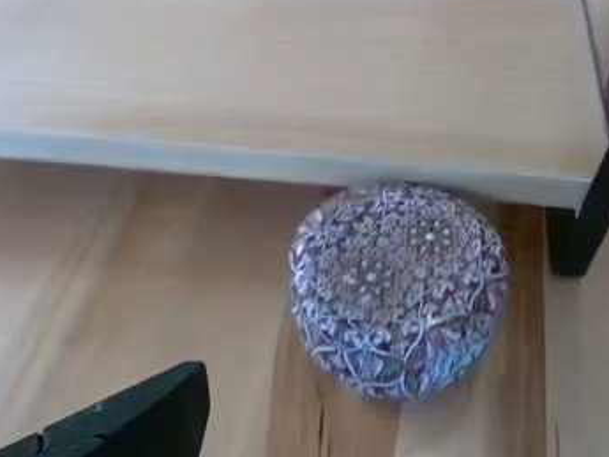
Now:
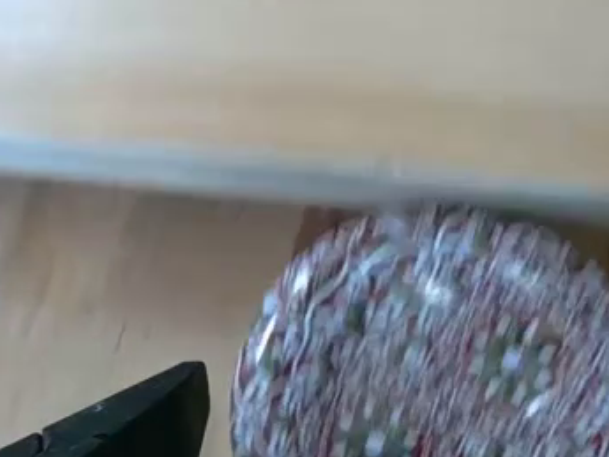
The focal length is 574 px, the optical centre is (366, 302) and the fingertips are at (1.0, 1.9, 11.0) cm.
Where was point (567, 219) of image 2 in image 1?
[451, 186]
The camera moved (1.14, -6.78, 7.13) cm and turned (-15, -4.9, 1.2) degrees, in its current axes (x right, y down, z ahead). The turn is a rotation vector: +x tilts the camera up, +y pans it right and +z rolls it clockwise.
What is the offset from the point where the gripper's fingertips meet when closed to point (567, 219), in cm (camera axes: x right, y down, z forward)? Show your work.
In image 1: (451, 186)
Lens distortion: small
With the camera's turn undone = (451, 186) rotated by (15, 4.9, -1.2) degrees = (509, 10)
Parallax in y = 10 − 219 = -209 px
Pixels from centre = 10 − 302 = -292 px
Depth = (focal length × move down − pixels from centre × move ahead) ÷ parallax = (574 × (-6.78) − (-292) × 7.13) ÷ (-209) = (-3891.72 − (-2081.96)) ÷ (-209) = -1809.76 ÷ (-209) = 8.7 cm
Right of the camera = (x − centre x) × depth ÷ focal length = (567 − 366) × 8.7 ÷ 574 = 3.0 cm
Down from the camera = (y − centre y) × depth ÷ focal length = (219 − 302) × 8.7 ÷ 574 = -1.3 cm
From the fingertips = (right, down, depth) − fingertips = (3.0, -1.3, 8.7) − (1.0, 1.9, 11.0) = (2.0, -3.2, -2.3) cm
If I closed now, would that point be between the fingertips? no
